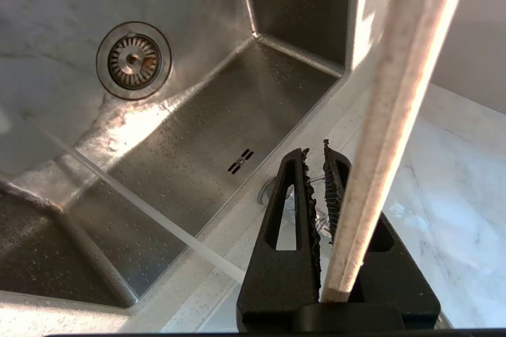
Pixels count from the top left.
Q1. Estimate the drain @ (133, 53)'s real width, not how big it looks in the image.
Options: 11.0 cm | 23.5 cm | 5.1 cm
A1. 11.0 cm

